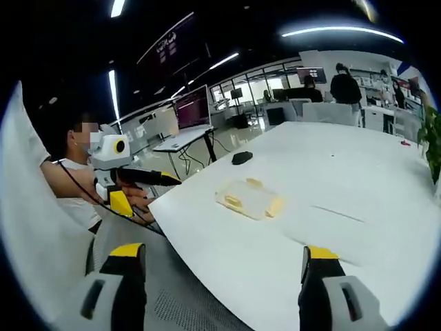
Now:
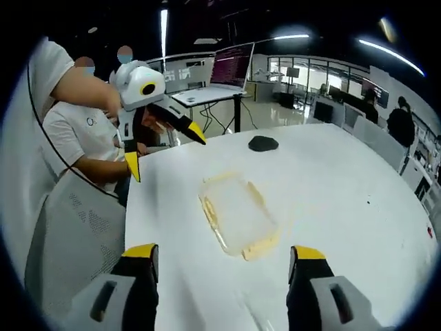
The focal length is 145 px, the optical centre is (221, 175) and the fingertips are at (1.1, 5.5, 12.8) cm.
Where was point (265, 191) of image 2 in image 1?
[261, 178]
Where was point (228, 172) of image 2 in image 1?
[228, 182]
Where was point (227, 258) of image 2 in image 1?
[259, 221]
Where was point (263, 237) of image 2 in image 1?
[272, 202]
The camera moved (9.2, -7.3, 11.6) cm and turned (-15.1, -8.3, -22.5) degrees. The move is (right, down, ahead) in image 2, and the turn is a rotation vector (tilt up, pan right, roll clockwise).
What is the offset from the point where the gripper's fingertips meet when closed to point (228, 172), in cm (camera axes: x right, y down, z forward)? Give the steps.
In image 1: (228, 182)
Lens distortion: small
Corrected for the turn = (228, 182) rotated by (15.1, 8.3, 22.5) degrees = (254, 151)
Shift in x = 254 - 228 = 26 px
Pixels from centre = 254 - 221 = 33 px
Depth = (focal length * move right - pixels from centre * move ahead) / shift = (145 * 9.2 - 33 * 11.6) / 26 = (1334 - 382.8) / 26 = 951.2 / 26 = 36.6 cm
Right of the camera ~ 1.8 cm
Down from the camera ~ -0.9 cm
Offset = (right, down, depth) - fingertips = (1.8, -0.9, 36.6) - (1.1, 5.5, 12.8) = (0.7, -6.4, 23.8) cm
Between the fingers? no
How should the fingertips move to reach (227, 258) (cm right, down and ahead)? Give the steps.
In image 1: (259, 221)
Lens distortion: too large to triangulate
Estimated depth ~ 20.5 cm
Right of the camera ~ 1.0 cm
Down from the camera ~ 13.1 cm
Offset = (right, down, depth) - fingertips = (1.0, 13.1, 20.5) - (1.1, 5.5, 12.8) = (-0.1, 7.6, 7.7) cm
Between the fingers? no
